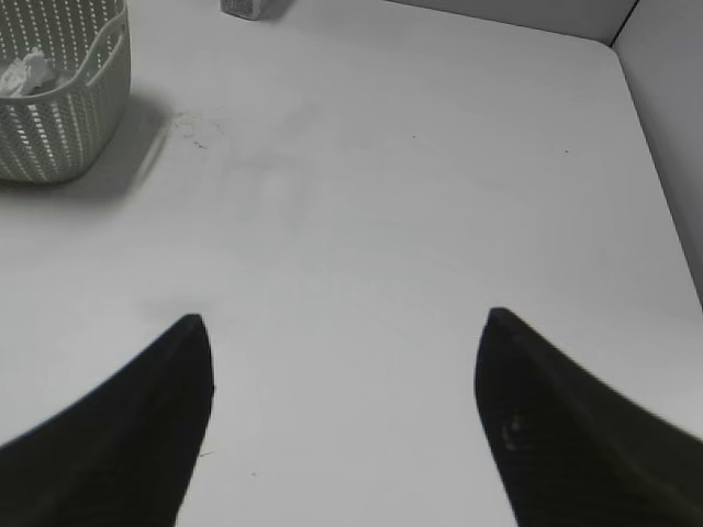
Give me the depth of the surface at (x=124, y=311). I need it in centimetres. About 34.1 cm from the camera.
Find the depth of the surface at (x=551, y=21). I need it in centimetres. Roughly 61.8 cm.
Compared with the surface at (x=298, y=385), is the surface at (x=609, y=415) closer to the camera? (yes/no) yes
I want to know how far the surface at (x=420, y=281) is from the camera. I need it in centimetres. I'd estimate 38.3 cm.
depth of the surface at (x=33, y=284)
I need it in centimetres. The depth is 34.6 cm.
